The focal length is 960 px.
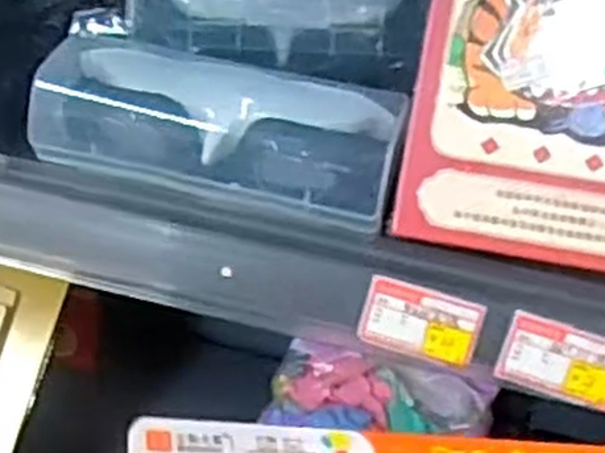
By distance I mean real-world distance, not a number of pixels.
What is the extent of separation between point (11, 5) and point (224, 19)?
111 mm

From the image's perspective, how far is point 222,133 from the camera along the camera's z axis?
17.68 inches

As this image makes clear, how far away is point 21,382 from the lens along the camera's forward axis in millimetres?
740

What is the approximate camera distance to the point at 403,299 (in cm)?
44.1

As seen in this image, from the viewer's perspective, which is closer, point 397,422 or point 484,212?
point 484,212

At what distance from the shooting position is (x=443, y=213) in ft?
1.380

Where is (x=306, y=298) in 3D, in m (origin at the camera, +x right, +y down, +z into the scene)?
(0.002, 0.034, 0.455)

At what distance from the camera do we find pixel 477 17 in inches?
16.47

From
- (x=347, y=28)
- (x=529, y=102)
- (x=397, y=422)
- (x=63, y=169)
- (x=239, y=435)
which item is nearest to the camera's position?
(x=239, y=435)

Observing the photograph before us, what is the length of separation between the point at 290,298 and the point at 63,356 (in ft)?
1.608

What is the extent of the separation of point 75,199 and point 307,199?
117 mm

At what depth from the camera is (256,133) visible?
446 mm

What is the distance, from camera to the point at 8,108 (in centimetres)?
46.6

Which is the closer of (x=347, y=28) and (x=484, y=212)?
(x=484, y=212)

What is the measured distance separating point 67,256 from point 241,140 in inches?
4.19

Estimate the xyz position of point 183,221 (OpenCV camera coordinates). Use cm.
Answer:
(-5.7, -0.2, 45.5)

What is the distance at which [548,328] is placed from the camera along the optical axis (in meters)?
0.433

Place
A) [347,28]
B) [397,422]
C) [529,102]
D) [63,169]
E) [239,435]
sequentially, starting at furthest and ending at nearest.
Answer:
[397,422]
[347,28]
[63,169]
[529,102]
[239,435]

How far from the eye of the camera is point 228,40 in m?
0.512

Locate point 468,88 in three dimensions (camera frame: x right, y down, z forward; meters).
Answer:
(0.072, -0.060, 0.418)

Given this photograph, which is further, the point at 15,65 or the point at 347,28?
the point at 347,28

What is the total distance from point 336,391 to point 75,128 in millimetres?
440
